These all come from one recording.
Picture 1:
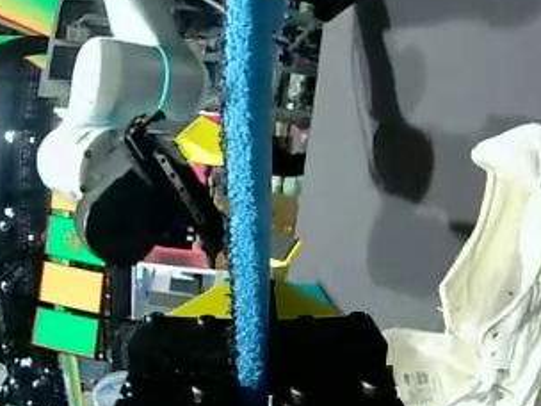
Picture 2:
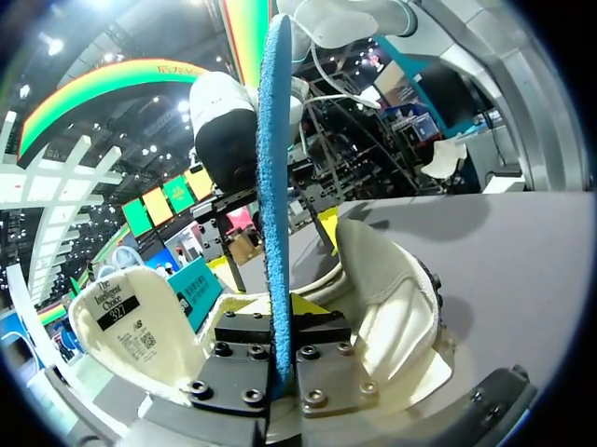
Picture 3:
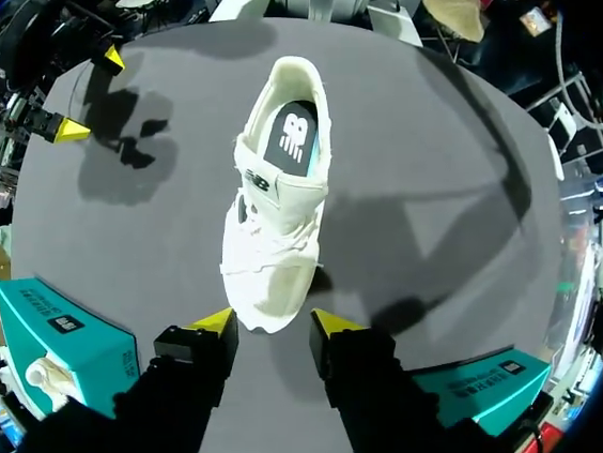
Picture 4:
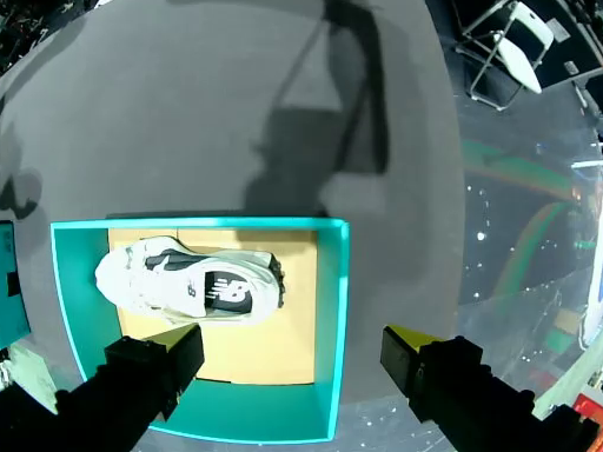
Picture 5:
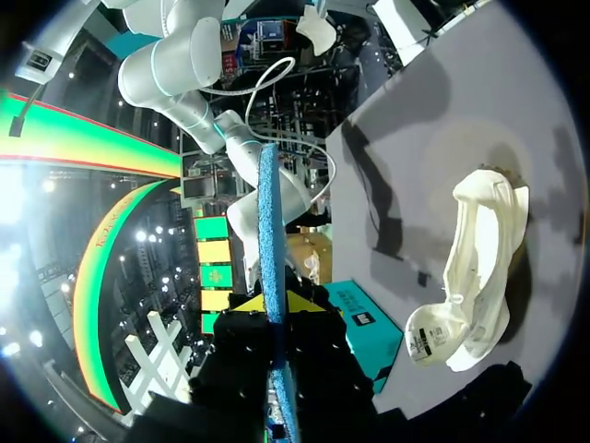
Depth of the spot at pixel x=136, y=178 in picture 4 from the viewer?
Approx. 0.343 metres.
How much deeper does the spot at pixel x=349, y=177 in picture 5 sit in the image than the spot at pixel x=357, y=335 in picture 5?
Approx. 0.285 metres.
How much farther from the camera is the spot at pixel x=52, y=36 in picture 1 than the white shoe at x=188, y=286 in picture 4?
1.651 metres.
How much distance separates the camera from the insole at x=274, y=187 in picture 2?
Approx. 0.061 metres.
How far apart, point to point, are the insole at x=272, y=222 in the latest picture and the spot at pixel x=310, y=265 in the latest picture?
Approx. 3.016 metres.
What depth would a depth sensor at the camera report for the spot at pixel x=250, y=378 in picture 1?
Approx. 0.076 metres.
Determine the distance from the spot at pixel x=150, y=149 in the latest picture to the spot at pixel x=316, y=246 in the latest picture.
Approx. 4.908 metres.
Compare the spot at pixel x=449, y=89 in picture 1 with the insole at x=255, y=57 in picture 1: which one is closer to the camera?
The insole at x=255, y=57 in picture 1.
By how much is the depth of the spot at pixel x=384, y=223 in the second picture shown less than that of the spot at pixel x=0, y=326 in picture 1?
5.299 metres.
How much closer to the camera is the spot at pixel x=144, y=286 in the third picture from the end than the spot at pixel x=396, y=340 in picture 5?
0.105 metres.
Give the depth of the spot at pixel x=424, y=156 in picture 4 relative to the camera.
Approx. 0.389 metres.
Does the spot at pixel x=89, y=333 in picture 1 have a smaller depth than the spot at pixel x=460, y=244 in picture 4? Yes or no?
No.
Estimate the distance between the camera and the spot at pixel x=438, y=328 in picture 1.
Approx. 0.392 metres.
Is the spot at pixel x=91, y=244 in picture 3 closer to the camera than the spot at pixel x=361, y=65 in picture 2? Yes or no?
Yes.
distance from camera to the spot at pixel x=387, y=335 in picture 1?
Approx. 0.238 metres.
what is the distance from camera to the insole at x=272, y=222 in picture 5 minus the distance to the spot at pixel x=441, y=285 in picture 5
Approx. -0.184 metres.
